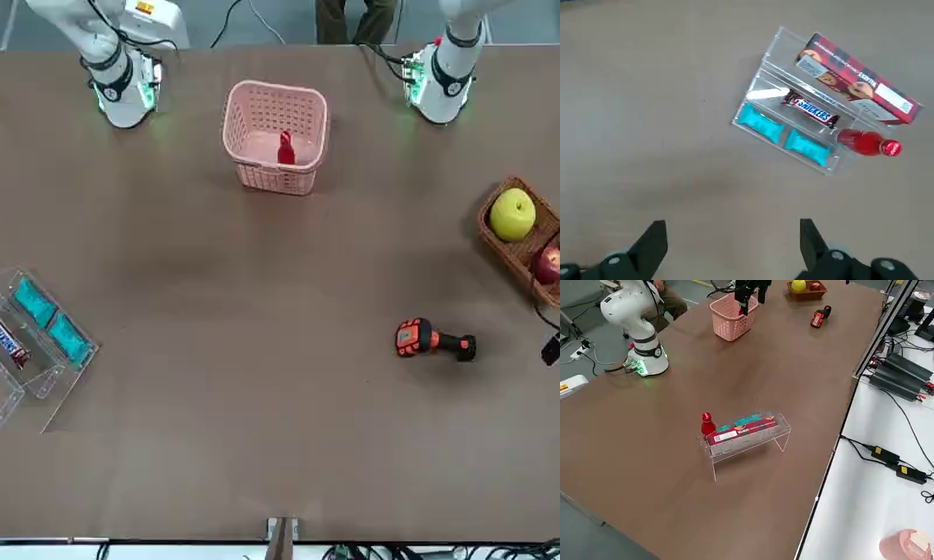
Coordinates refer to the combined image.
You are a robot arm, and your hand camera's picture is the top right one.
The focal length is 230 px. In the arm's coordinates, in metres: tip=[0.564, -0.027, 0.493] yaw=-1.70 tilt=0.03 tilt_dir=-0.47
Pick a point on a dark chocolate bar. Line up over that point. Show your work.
Dark chocolate bar: pixel (811, 109)
Going straight down, the gripper lands at: (743, 144)
Error right in the image: about 0.162 m
Error up in the image: about 0.094 m
Image right, in the arm's axes = (cos(yaw), sin(yaw)) = (cos(-1.70), sin(-1.70)) = (-0.129, -0.992)
Image up, in the arm's axes = (-sin(yaw), cos(yaw)) = (0.992, -0.129)
Move = error right * image right + error up * image up = 0.162 * (-0.129, -0.992) + 0.094 * (0.992, -0.129) = (0.072, -0.173) m
Target = tip + move = (0.564, -0.027) + (0.072, -0.173) = (0.636, -0.200) m
Distance to move = sqrt(0.072^2 + (-0.173)^2) = 0.187 m
Lined up before the move (within 0.02 m)? 0.187 >= 0.02, so no
